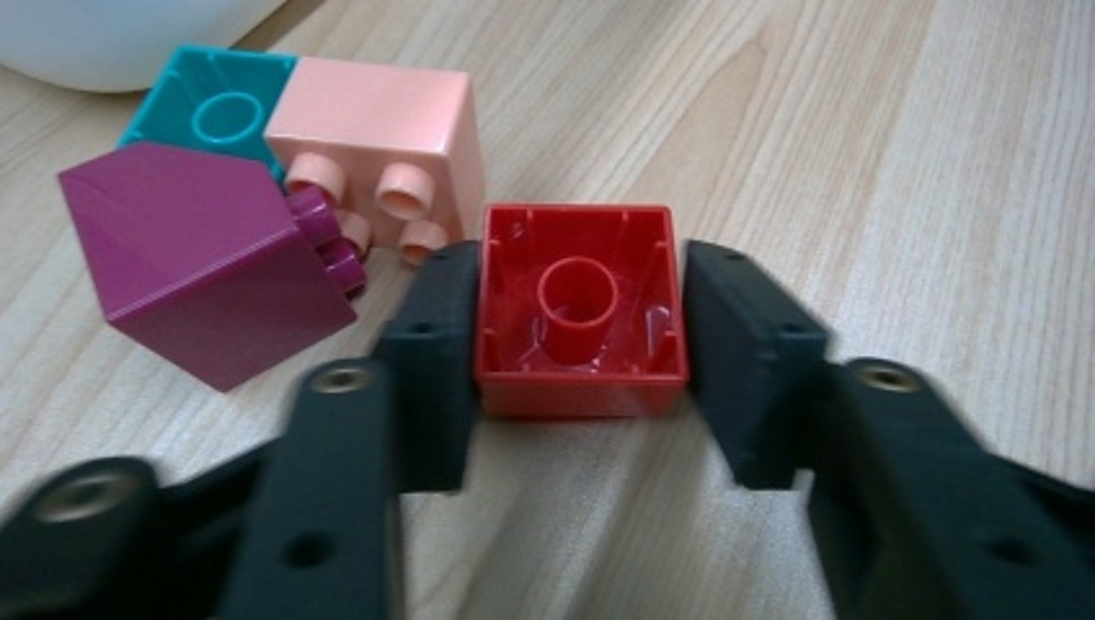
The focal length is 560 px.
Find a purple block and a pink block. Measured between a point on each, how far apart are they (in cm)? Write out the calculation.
Purple block: pixel (218, 290), depth ≈ 8.4 cm
Pink block: pixel (370, 130), depth ≈ 9.3 cm
Offset in the image plane ≈ 3.3 cm
Depth offset = 9.3 - 8.4 = 0.9 cm
Straight-line distance = √(offset in the image plane² + depth offset²) = √(3.3² + 0.9²) = 3.4 cm
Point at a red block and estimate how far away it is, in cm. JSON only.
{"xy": [579, 329], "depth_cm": 8.4}
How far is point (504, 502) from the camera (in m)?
0.097
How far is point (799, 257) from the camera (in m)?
0.119
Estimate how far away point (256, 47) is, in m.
0.145
